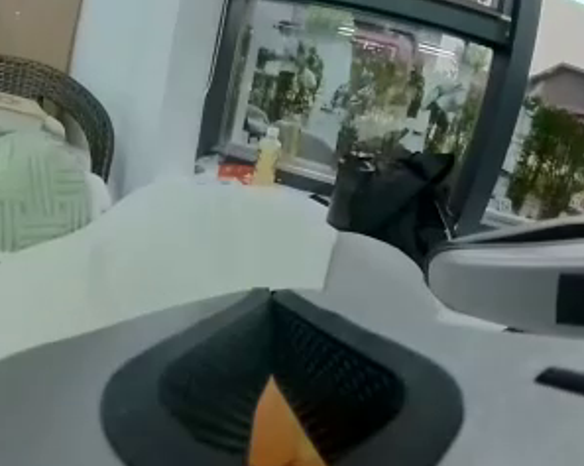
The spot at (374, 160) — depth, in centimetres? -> Relative to the camera, the spot at (374, 160) sits at a depth of 72 centimetres.
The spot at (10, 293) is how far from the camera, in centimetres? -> Seen from the camera, the spot at (10, 293) lies at a depth of 30 centimetres.
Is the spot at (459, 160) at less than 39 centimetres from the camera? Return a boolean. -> false
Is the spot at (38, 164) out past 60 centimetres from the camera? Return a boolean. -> false
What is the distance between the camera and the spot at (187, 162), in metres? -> The spot at (187, 162) appears at a camera distance of 0.89 metres.
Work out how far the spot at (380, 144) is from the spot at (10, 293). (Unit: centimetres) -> The direct distance between the spot at (380, 144) and the spot at (10, 293) works out to 104 centimetres.
